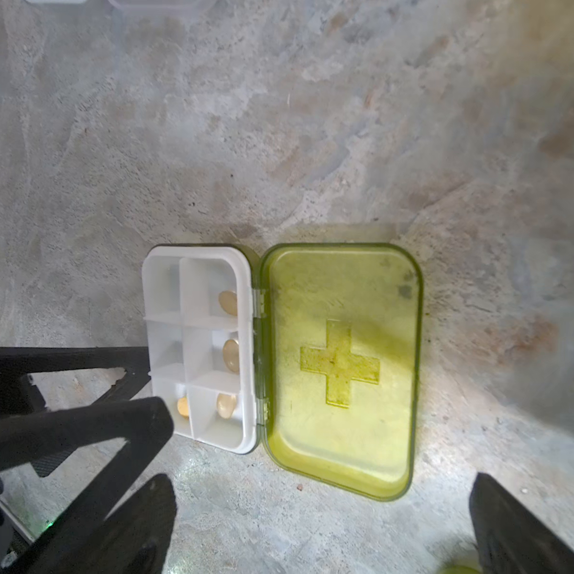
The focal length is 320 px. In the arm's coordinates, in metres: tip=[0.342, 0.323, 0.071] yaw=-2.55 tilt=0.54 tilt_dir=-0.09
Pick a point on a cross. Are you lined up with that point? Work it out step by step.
Cross: at (332, 361)
Spot straight below the gripper: (369, 410)
Offset right in the image ~ -0.018 m
Offset up in the image ~ 0.018 m
Image right, in the arm's axes = (cos(yaw), sin(yaw)) = (cos(-2.55), sin(-2.55)) = (-0.830, -0.558)
Image up, in the arm's axes = (-sin(yaw), cos(yaw)) = (0.558, -0.830)
Move = offset right * image right + offset up * image up = -0.018 * (-0.830, -0.558) + 0.018 * (0.558, -0.830) = (0.025, -0.005) m
Goal = tip + move = (0.342, 0.323) + (0.025, -0.005) = (0.367, 0.318) m
Distance to move = sqrt(0.025**2 + (-0.005)**2) = 0.025 m
Lined up (within 0.02 m)? 0.025 >= 0.02, so no
